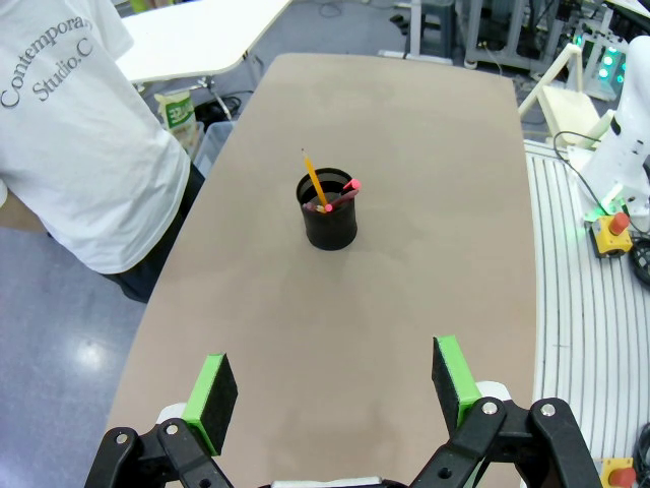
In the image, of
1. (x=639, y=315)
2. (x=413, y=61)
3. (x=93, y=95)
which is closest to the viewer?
(x=93, y=95)

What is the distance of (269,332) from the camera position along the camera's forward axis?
1.700 ft

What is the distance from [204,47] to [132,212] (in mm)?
608

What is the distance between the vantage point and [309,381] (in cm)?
47.9

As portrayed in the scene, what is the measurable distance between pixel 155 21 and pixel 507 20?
2378 millimetres

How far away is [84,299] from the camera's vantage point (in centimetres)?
165.9

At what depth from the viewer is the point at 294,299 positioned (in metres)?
0.541

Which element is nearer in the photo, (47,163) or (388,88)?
(47,163)

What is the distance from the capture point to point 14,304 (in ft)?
5.554

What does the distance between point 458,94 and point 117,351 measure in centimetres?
171.2

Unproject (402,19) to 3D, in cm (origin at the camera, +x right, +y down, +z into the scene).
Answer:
(64.8, -197.4, 267.5)

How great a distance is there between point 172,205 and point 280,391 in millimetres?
500

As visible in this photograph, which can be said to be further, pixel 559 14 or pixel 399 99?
pixel 559 14

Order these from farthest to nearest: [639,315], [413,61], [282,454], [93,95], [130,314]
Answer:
[130,314]
[413,61]
[639,315]
[93,95]
[282,454]

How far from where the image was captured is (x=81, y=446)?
1.286 m

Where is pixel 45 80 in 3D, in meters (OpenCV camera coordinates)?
(-0.433, -0.262, 0.403)

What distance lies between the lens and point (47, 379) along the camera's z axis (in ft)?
4.780

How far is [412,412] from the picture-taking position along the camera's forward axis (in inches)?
17.51

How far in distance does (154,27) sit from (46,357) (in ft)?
5.594

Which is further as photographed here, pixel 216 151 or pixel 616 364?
pixel 216 151

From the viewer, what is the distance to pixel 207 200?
0.650m

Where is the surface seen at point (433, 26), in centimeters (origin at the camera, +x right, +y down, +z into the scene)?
(82.9, -174.6, 242.3)

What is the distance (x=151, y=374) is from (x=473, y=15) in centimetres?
251.4
